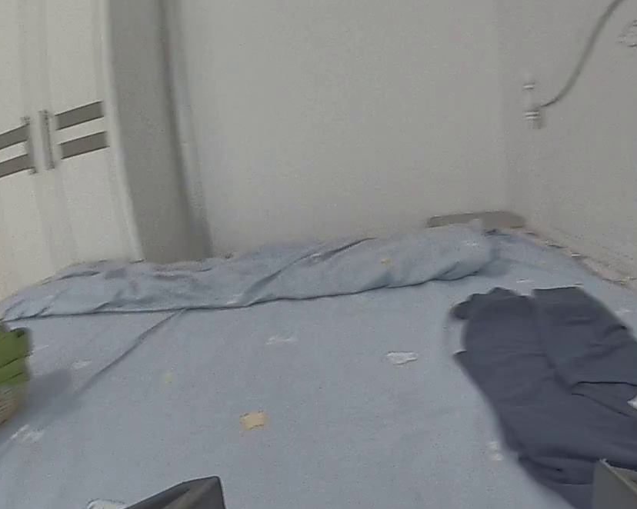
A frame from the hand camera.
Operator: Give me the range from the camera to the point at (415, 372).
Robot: The camera is 0.526 m from the point at (415, 372).
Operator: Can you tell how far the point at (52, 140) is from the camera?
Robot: Roughly 1.533 m.
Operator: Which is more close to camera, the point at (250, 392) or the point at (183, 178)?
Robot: The point at (250, 392), it seems.
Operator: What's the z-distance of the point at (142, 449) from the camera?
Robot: 0.438 m from the camera.
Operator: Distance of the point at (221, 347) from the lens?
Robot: Looks like 0.717 m.
